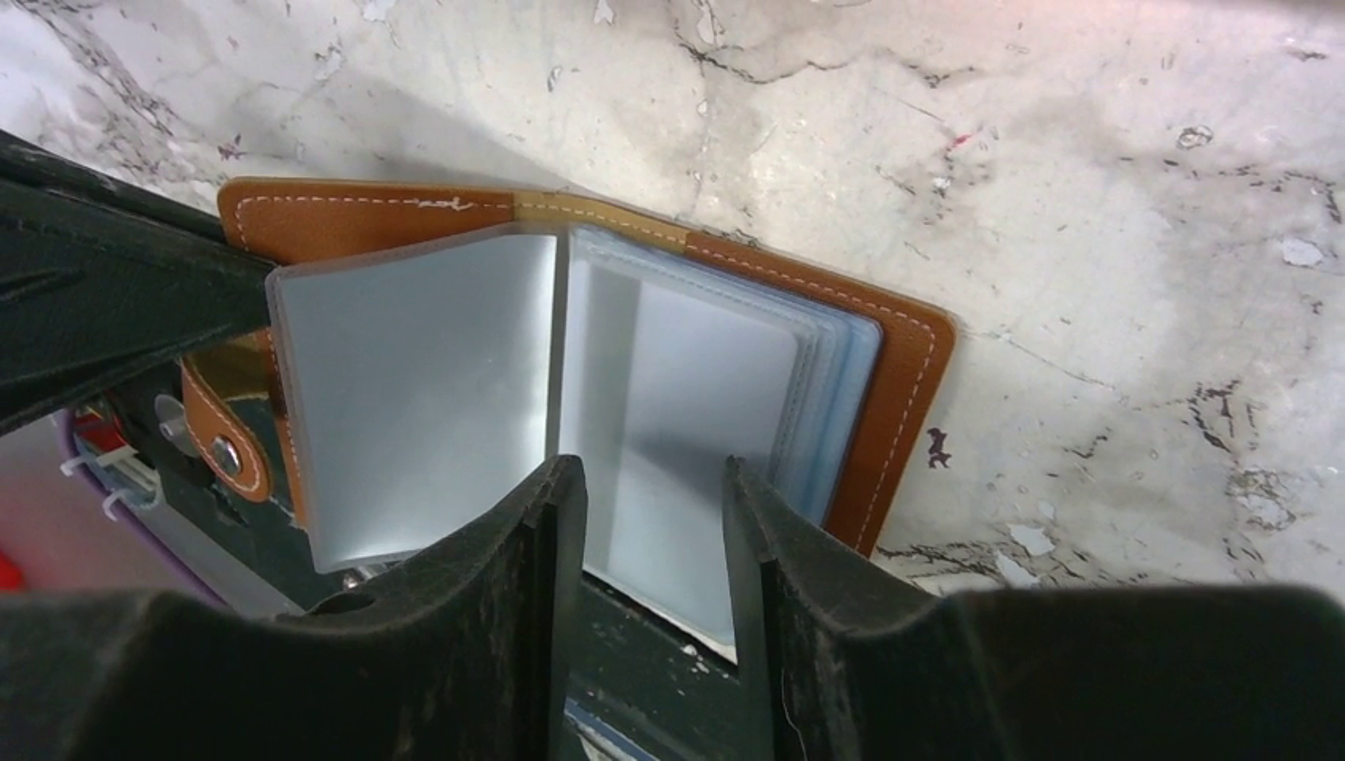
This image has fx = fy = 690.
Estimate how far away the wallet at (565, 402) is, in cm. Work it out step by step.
True span ≈ 15.1 cm
Edge pixels: (224, 344), (904, 461)
Span in pixels = √((904 - 224)² + (461 - 344)²) = 690 px
Depth = focal length · true span / span in pixels = 690 · 15.1 / 690 = 15.1 cm
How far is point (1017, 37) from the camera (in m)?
0.107
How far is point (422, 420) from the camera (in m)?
0.158
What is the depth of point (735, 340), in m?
0.139
